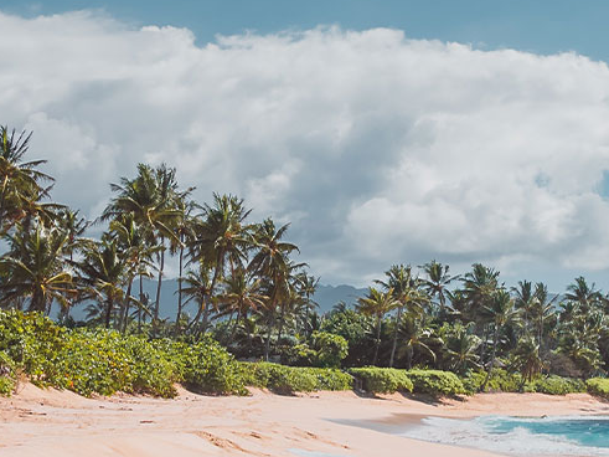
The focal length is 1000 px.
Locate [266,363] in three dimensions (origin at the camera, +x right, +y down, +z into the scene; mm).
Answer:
(-1698, 7434, 55676)

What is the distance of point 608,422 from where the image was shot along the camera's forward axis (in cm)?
5642

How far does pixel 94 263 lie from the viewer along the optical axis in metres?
57.4

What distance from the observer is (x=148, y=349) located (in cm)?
4006

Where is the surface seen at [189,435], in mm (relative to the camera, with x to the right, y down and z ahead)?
(-1663, 3258, 16120)

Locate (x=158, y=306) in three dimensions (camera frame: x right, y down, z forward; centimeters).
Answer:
(-804, 490, 6308)

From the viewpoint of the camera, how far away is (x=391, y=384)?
2499 inches

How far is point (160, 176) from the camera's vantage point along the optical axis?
63.7 metres

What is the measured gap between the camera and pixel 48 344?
31.6 meters

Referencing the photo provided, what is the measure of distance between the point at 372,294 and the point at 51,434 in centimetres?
5792

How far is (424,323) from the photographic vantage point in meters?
74.4

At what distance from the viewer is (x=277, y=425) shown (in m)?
24.4

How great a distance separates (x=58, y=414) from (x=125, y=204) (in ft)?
126

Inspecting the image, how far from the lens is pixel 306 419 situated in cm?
3780
